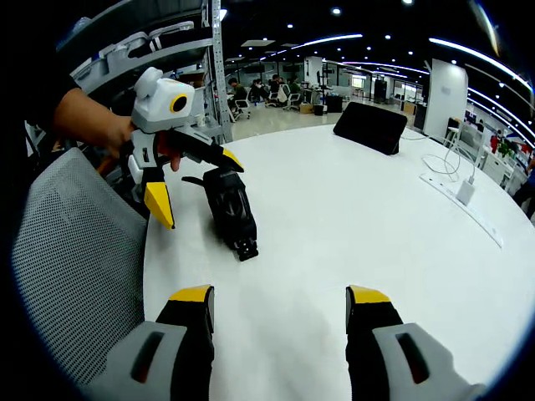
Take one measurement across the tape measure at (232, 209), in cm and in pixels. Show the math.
True span ~ 10.7 cm
Edges: (207, 172), (257, 246)
Apparent span = sqrt((257 - 207)**2 + (246 - 172)**2) = 89 px
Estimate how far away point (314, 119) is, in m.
3.62
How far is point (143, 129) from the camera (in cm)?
16.1
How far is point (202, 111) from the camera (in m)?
1.03
